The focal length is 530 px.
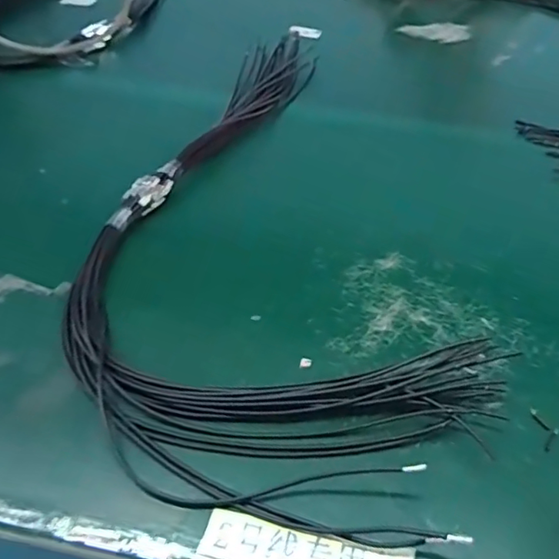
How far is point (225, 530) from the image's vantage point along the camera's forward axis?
1.336 ft

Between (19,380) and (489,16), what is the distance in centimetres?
106.4

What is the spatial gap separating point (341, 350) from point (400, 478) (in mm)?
134

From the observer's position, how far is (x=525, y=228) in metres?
0.600

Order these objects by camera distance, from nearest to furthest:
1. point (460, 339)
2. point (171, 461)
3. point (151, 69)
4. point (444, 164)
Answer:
point (171, 461) → point (460, 339) → point (444, 164) → point (151, 69)

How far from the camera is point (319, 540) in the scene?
1.286 ft

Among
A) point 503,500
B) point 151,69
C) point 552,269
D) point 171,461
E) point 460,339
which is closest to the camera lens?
point 503,500

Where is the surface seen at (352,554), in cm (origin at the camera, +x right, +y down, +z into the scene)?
(5.5, 20.0, 38.2)

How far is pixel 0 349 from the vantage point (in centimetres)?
55.1

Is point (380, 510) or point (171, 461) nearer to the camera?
point (380, 510)

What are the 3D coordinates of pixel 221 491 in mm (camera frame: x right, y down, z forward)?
(-41, 165, 427)

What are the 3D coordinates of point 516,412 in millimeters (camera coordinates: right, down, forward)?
(208, 117, 437)

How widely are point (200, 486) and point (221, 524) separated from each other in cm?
3.5

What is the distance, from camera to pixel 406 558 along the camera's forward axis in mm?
374

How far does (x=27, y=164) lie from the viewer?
2.571 ft

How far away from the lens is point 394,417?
0.440 meters

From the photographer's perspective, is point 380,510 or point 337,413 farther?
point 337,413

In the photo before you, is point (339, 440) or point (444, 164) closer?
point (339, 440)

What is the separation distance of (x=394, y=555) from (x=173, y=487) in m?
0.178

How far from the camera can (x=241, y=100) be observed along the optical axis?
0.824 meters

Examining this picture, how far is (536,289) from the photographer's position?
0.529 meters

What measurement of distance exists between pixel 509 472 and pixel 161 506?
0.276 metres

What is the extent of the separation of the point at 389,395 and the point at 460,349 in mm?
83
